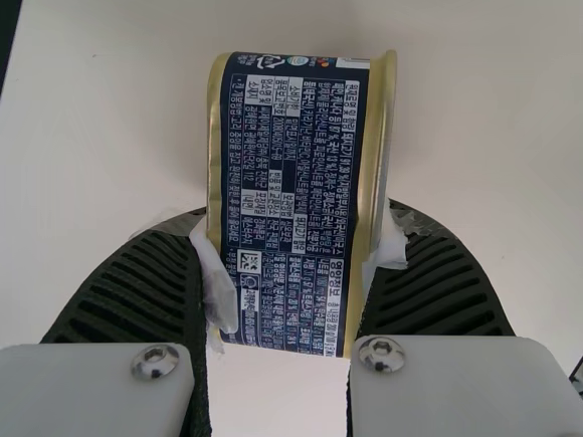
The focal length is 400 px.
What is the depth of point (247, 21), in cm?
15.5
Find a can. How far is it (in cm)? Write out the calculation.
Location: (300, 123)
Endpoints: (301, 55), (301, 352)
Size in the image = 352 - 55 = 297 px
True size ~ 7.7 cm
Depth = focal length * true size / size in the image = 400 * 7.7 / 297 = 10.4 cm
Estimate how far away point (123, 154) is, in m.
0.167
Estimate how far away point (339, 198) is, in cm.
9.7
